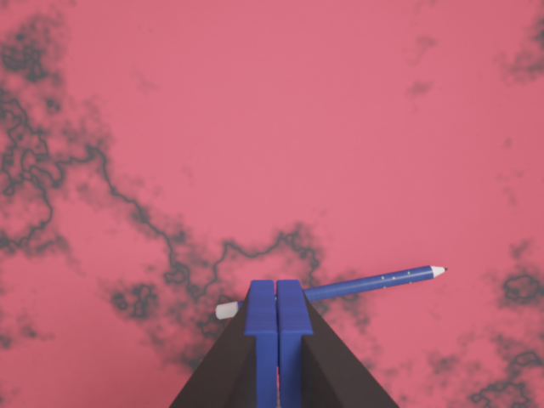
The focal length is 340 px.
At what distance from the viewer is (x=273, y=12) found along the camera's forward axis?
161 mm

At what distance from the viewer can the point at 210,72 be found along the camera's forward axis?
6.54 inches

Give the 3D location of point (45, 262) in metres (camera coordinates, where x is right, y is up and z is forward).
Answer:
(-0.121, -0.031, 0.183)

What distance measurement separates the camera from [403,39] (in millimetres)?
162

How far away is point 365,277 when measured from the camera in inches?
6.97

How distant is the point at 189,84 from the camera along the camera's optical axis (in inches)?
6.59

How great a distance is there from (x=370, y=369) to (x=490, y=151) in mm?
130

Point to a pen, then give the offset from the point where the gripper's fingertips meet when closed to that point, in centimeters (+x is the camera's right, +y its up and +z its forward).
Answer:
(352, 286), offset (3.9, 0.1, 3.3)

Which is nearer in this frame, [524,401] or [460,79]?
[460,79]

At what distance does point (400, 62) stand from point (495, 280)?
121mm

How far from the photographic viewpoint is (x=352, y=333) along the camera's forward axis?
0.186 m

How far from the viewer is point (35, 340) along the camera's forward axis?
0.625 ft

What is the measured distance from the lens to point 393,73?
0.539ft

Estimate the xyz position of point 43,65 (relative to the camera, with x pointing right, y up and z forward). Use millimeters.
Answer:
(-111, 68, 167)

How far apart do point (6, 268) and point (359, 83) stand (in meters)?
0.207

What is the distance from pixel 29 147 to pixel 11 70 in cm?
3.7

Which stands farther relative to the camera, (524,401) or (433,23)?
(524,401)
